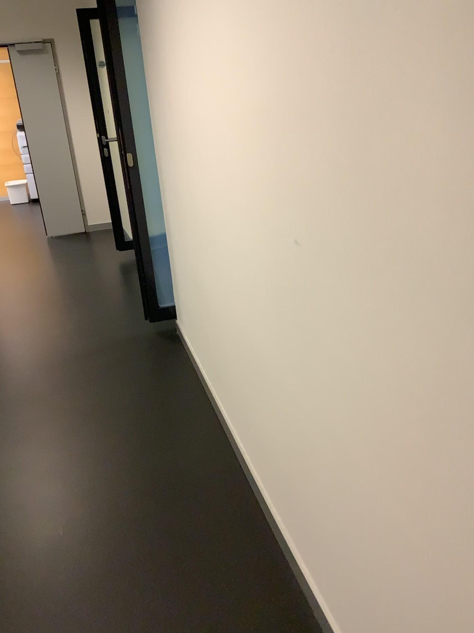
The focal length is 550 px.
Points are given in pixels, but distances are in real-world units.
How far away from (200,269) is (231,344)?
454 mm

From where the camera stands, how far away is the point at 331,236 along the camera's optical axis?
106 centimetres

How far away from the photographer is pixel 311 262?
1.19m

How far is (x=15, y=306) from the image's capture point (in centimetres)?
412

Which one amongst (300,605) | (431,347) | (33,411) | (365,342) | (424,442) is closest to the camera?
(431,347)

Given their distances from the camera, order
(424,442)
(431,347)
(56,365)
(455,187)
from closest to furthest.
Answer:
(455,187) < (431,347) < (424,442) < (56,365)

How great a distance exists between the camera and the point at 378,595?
1153mm

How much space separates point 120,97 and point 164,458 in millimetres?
1916

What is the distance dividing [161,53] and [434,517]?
2130mm

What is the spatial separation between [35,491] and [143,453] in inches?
17.3

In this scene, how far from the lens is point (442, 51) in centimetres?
67

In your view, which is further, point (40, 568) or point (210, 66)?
point (40, 568)

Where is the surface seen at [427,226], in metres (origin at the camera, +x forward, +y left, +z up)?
(0.76, -0.26, 0.13)

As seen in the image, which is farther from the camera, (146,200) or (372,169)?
(146,200)

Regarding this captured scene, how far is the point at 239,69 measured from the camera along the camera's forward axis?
1.40 metres

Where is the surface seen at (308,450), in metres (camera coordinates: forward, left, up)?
(1.42, -0.19, -0.35)

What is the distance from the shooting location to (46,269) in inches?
196

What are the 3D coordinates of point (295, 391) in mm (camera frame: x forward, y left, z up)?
(1439, -154, -196)

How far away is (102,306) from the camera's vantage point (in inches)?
156

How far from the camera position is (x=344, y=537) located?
1.28 metres

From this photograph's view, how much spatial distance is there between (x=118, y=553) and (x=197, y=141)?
1.45 metres

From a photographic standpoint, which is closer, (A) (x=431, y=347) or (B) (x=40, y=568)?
(A) (x=431, y=347)

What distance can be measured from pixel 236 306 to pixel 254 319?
0.65 feet
